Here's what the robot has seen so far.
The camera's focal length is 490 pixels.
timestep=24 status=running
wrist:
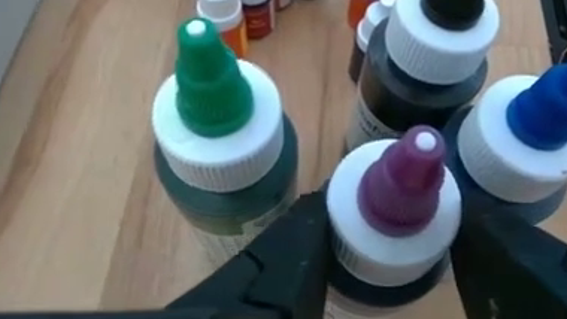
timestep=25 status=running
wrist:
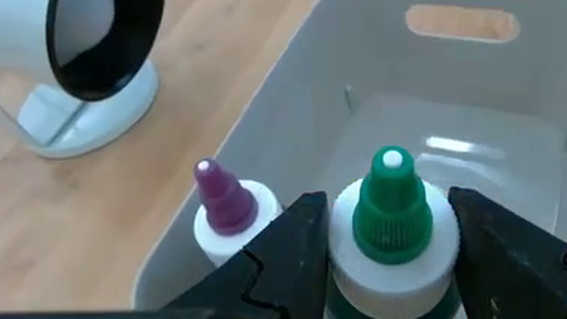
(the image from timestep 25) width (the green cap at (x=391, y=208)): 0.013 m.
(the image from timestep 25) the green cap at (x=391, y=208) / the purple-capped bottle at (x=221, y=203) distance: 0.065 m.
